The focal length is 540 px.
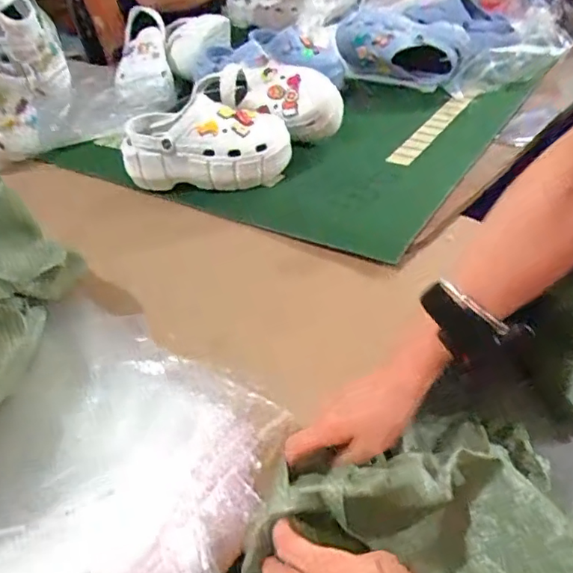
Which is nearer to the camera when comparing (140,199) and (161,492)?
(161,492)

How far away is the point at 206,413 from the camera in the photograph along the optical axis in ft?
1.53

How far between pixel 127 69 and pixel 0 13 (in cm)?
28.1

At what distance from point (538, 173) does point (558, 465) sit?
1121 millimetres

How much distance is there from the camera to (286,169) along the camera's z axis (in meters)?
0.86

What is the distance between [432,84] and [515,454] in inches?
31.47

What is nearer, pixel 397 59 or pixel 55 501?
pixel 55 501

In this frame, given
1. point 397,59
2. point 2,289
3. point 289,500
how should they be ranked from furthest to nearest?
point 397,59
point 2,289
point 289,500

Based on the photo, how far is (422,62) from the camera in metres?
1.11

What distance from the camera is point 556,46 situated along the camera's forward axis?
108.3 cm

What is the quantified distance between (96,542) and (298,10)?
149.7 cm

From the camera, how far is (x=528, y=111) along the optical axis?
1.04 metres

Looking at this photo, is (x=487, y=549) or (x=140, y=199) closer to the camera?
(x=487, y=549)

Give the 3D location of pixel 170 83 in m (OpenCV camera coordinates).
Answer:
(-0.246, -0.430, 1.142)

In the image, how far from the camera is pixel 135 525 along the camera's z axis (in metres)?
0.40

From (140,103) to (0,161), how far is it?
285 millimetres

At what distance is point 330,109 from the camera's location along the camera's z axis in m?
0.90

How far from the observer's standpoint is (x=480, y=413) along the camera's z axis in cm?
123.3

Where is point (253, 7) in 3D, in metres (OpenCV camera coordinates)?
(-0.095, -0.812, 1.568)

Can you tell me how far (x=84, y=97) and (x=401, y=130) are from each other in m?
0.61

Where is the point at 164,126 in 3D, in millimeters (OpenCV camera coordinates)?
(-193, -253, 855)

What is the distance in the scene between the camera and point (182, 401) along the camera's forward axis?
0.47 m

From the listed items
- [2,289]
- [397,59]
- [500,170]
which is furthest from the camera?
[397,59]
